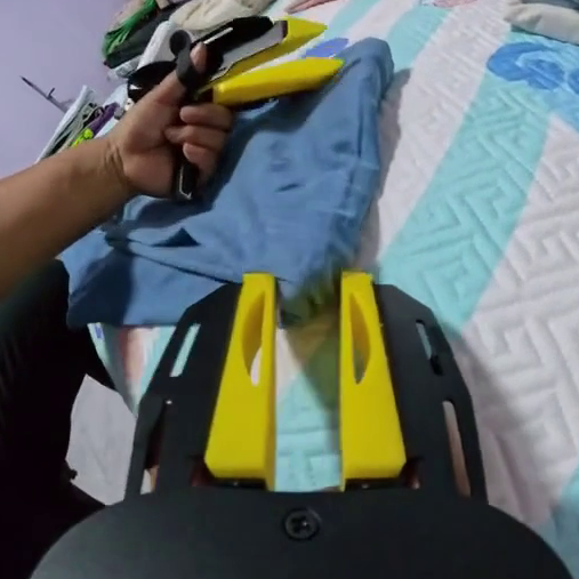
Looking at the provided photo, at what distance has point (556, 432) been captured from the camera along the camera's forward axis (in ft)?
0.289

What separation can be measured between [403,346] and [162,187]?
0.775 ft

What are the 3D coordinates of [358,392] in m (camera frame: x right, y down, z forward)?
(0.016, 0.025, 0.075)

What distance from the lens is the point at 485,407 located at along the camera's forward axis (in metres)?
0.106

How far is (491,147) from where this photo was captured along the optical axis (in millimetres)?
150

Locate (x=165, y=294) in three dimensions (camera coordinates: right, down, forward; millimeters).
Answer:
(-92, 4, 228)

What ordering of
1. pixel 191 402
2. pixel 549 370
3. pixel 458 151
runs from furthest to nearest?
pixel 458 151, pixel 549 370, pixel 191 402

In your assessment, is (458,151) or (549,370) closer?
(549,370)

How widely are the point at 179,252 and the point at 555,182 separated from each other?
0.238 m

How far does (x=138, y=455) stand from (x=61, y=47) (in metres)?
2.785

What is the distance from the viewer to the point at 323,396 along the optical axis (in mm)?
142

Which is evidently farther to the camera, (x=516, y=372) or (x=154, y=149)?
(x=154, y=149)

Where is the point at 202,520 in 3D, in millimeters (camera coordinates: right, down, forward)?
(-15, 39, 46)

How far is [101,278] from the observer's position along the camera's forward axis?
0.282m

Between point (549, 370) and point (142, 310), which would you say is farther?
point (142, 310)

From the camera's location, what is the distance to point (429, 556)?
1.54 inches

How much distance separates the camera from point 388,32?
255mm

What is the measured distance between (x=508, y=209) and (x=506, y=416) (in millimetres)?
96

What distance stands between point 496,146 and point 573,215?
61 mm

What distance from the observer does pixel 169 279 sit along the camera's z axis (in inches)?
9.05

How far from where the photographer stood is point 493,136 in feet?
0.498

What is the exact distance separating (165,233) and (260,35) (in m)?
0.170

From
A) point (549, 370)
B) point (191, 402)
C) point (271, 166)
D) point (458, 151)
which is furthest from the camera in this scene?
point (271, 166)
